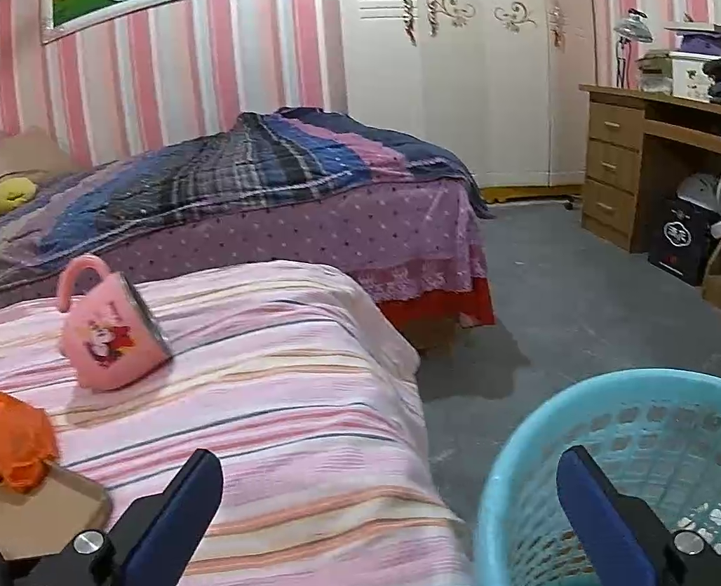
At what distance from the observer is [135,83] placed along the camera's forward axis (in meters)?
2.275

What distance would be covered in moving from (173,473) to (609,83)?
113.36 inches

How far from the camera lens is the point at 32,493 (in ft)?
0.633

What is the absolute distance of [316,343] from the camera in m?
0.316

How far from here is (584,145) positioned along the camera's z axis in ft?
7.791

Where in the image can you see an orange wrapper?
(16, 440)

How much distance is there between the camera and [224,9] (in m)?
2.209

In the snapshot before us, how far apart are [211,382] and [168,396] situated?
33 mm

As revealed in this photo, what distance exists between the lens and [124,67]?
2209 millimetres

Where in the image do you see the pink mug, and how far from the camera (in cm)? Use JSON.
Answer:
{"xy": [111, 328], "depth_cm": 26.5}

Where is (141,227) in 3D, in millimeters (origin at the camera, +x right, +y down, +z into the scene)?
(-449, -141, 804)

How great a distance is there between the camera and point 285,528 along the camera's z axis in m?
0.177

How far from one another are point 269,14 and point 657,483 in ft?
9.549

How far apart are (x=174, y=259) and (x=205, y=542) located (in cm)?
74.6

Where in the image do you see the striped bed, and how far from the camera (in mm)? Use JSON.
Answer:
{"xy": [282, 380], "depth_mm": 272}

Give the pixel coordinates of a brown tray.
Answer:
(30, 510)

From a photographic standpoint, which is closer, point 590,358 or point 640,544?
point 640,544

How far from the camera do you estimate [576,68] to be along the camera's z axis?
2.166 metres

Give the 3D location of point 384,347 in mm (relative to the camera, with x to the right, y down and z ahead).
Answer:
(27, 62, 487)

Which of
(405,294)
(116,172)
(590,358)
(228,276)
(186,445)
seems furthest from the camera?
(116,172)

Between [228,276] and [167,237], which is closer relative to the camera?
[228,276]
